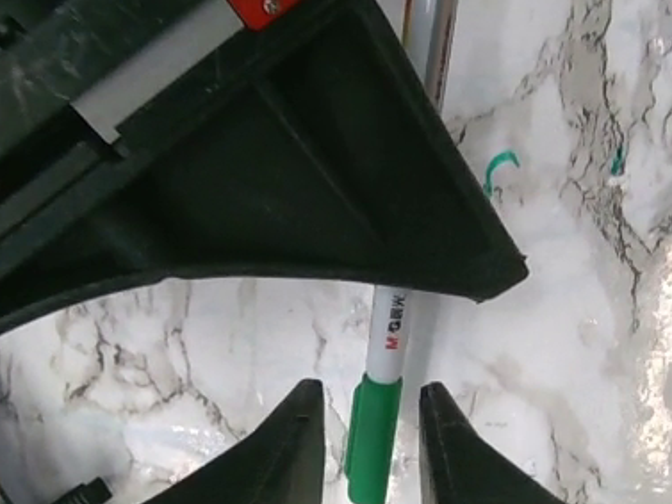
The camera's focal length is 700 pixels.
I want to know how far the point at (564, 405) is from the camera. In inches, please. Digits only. 8.3
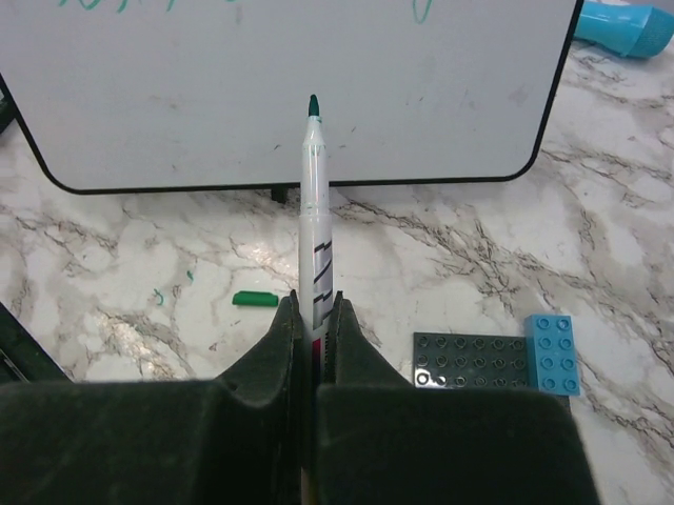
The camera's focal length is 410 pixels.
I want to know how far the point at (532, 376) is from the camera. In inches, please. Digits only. 13.4
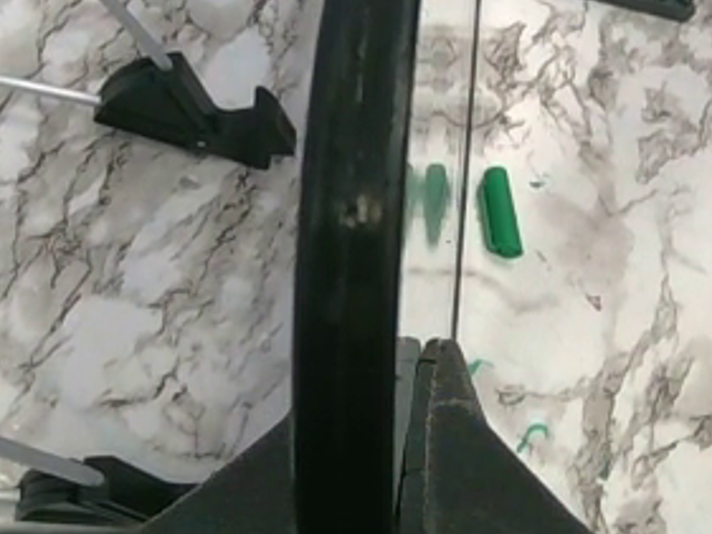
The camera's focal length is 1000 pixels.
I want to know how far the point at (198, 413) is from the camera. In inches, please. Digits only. 13.6
